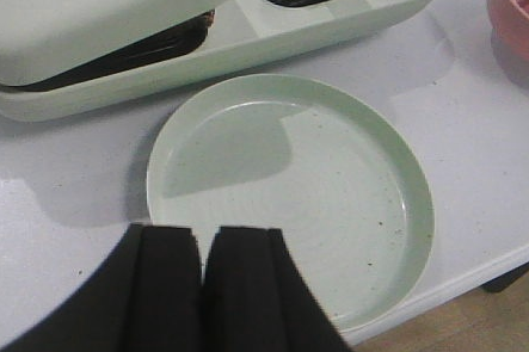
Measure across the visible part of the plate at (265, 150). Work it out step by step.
Actual size ≈ 18.6 cm
Edges: (170, 118), (428, 258)
Apparent size = √((428 − 170)² + (258 − 118)²) = 294 px
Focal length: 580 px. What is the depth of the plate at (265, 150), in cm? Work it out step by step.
Distance from the camera = focal length × actual size ÷ apparent size = 580 × 18.6 ÷ 294 = 36.7 cm
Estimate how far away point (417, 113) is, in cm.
44.5
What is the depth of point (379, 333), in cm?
35.0
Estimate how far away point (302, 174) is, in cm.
40.0
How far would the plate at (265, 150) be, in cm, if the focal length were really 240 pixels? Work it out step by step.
Distance from the camera = focal length × actual size ÷ apparent size = 240 × 18.6 ÷ 294 = 15.2 cm
